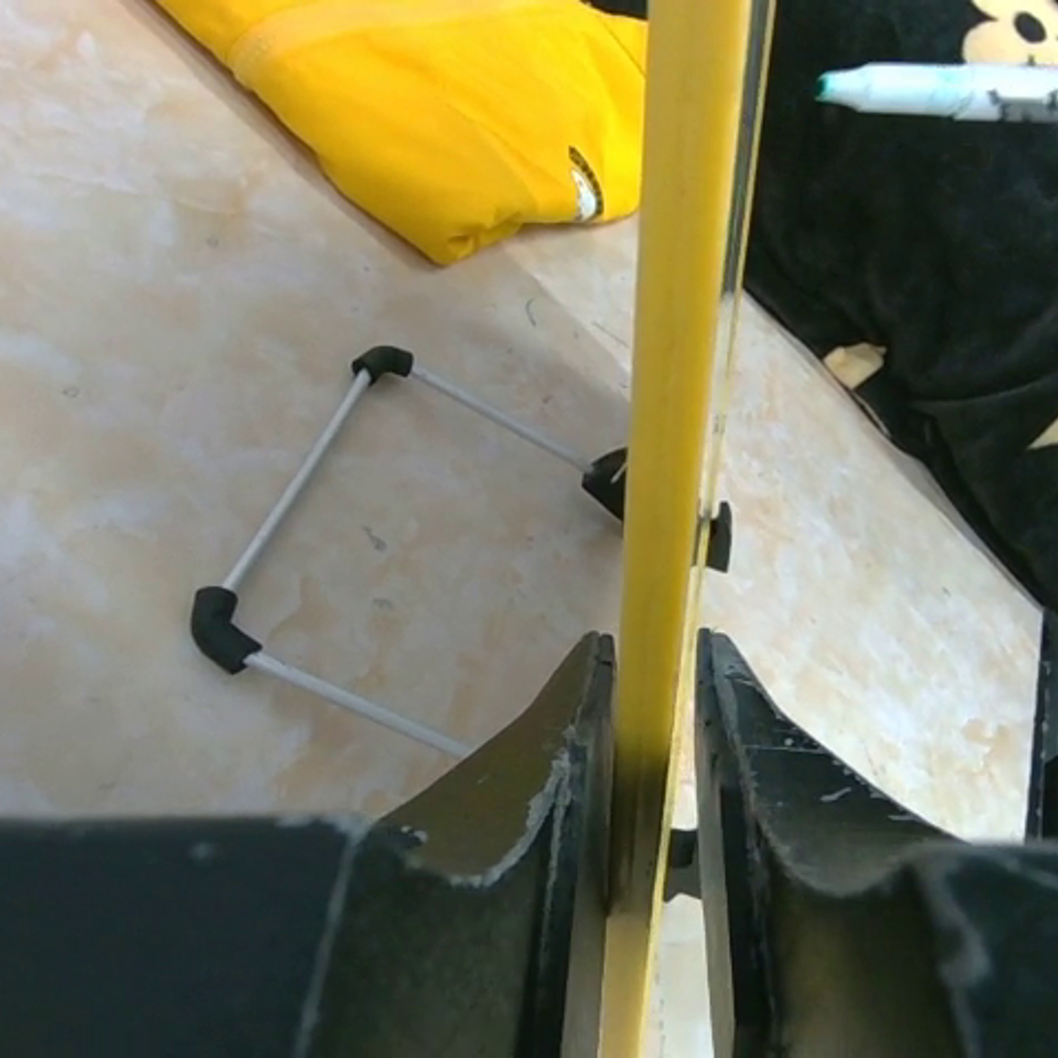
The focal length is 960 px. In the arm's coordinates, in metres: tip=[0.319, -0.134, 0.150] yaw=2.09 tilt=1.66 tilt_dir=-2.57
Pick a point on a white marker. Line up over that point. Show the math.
White marker: at (970, 93)
Spot straight below the gripper: (321, 964)
Gap right in the image ≈ 0.022 m
Gap up in the image ≈ 0.095 m
Image right, in the arm's axes = (cos(yaw), sin(yaw)) = (cos(2.09), sin(2.09)) = (-0.496, 0.868)
Image up, in the arm's axes = (-sin(yaw), cos(yaw)) = (-0.868, -0.496)
Move = gap right × image right + gap up × image up = 0.022 × (-0.496, 0.868) + 0.095 × (-0.868, -0.496) = (-0.093, -0.028) m
Target = tip + move = (0.319, -0.134) + (-0.093, -0.028) = (0.226, -0.162) m
Length of the move = √((-0.093)² + (-0.028)²) = 0.097 m
Already lined up (within 0.02 m)? 0.097 ≥ 0.02, so no
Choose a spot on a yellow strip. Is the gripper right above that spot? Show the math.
Yellow strip: at (679, 181)
Spot straight below the gripper: (321, 964)
Gap right in the image ≈ -0.045 m, after correcting for the viewing angle (in raw pixels, the point is right of the landing spot)
Gap up in the image ≈ -0.016 m, after correcting for the viewing angle (in raw pixels, the point is above the landing spot)
Image right, in the arm's axes = (cos(yaw), sin(yaw)) = (cos(2.09), sin(2.09)) = (-0.496, 0.868)
Image up, in the arm's axes = (-sin(yaw), cos(yaw)) = (-0.868, -0.496)
Move = gap right × image right + gap up × image up = -0.045 × (-0.496, 0.868) + (-0.016) × (-0.868, -0.496) = (0.036, -0.031) m
Target = tip + move = (0.319, -0.134) + (0.036, -0.031) = (0.355, -0.165) m
Length of the move = √(0.036² + (-0.031)²) = 0.048 m
Lined up (within 0.02 m)? 0.048 ≥ 0.02, so no
